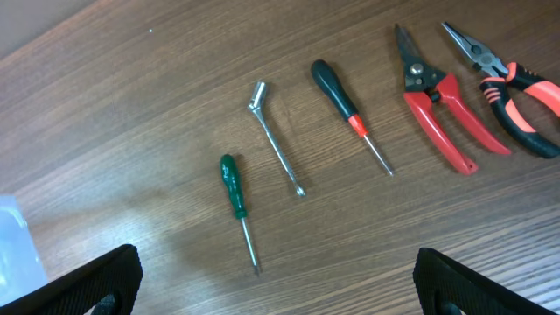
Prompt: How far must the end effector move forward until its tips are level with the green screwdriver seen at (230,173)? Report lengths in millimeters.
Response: 205 mm

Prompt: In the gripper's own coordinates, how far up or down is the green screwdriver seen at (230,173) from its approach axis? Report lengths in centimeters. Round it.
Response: Down by 8 cm

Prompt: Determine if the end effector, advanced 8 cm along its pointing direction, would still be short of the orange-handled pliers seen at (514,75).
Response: Yes

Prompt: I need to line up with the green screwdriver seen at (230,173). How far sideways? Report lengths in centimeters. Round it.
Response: Left by 5 cm

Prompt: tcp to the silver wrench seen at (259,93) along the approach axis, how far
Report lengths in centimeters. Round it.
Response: 26 cm

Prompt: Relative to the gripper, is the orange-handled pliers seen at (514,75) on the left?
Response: No

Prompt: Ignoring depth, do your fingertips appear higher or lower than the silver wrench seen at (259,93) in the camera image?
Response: Lower

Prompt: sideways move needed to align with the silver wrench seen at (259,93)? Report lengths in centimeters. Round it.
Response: Left by 2 cm

